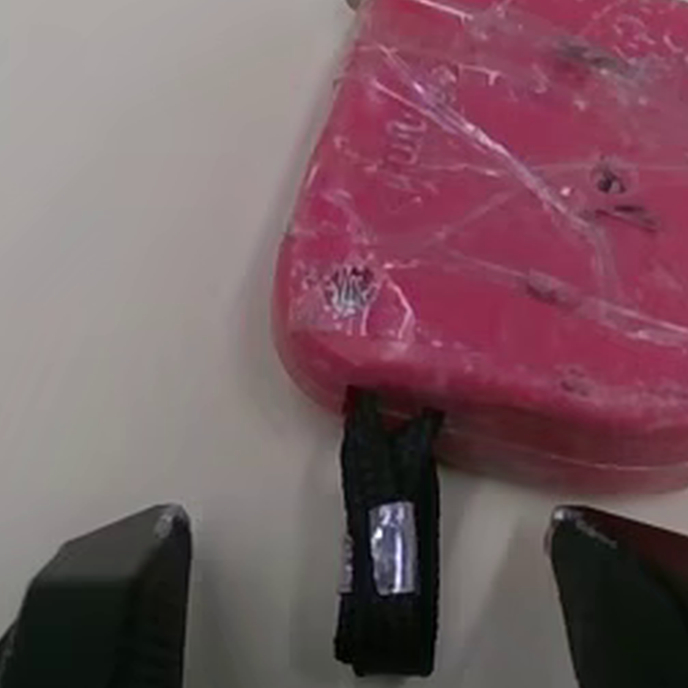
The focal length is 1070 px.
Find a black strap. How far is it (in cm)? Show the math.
Location: (383, 533)
Edges: (385, 673), (392, 430)
Size in pixels = √((392 − 385)² + (673 − 430)²) = 243 px
Physical size ≈ 2.3 cm
Distance = focal length × physical size / size in pixels = 1070 × 2.3 / 243 = 10.1 cm
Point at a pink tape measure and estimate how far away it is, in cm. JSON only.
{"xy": [580, 206], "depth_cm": 10.6}
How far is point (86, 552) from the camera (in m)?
0.094
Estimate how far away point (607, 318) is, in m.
0.100
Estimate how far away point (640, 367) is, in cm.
9.9
